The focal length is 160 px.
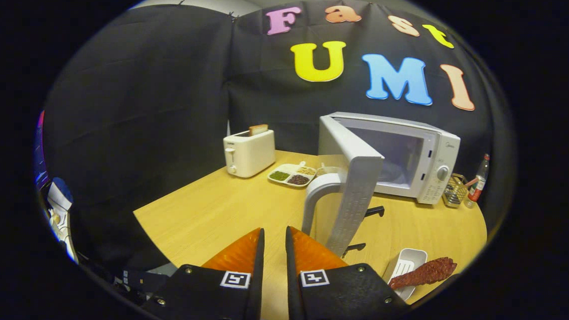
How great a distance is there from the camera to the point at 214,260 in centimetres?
7.8

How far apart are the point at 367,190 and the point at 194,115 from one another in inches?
35.63

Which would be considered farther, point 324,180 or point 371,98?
point 371,98

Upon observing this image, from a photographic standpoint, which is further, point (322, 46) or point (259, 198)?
point (322, 46)

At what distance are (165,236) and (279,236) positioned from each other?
0.28 m

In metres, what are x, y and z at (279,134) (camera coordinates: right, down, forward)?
(-0.027, -0.169, 0.947)

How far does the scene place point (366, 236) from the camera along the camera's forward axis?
29.5cm

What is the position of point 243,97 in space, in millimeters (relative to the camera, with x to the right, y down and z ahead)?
(-252, -448, 933)

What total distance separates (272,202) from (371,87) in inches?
30.16

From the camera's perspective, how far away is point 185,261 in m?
0.22

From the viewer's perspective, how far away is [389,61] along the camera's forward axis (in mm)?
550

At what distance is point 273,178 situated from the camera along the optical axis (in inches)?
22.30

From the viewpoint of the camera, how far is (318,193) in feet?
0.52

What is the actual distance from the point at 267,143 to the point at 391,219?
518 mm

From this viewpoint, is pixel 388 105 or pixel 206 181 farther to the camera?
pixel 388 105

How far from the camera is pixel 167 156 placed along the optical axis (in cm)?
67.8

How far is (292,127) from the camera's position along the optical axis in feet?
2.98

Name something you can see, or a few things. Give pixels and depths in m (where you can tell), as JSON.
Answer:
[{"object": "wooden table", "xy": [211, 213], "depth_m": 0.388}, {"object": "small wire basket", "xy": [454, 191]}, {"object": "curved handle", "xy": [318, 196]}, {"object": "white toaster", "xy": [249, 152], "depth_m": 0.545}, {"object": "bottle", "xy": [481, 176]}, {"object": "reddish-brown strip", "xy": [424, 274]}]
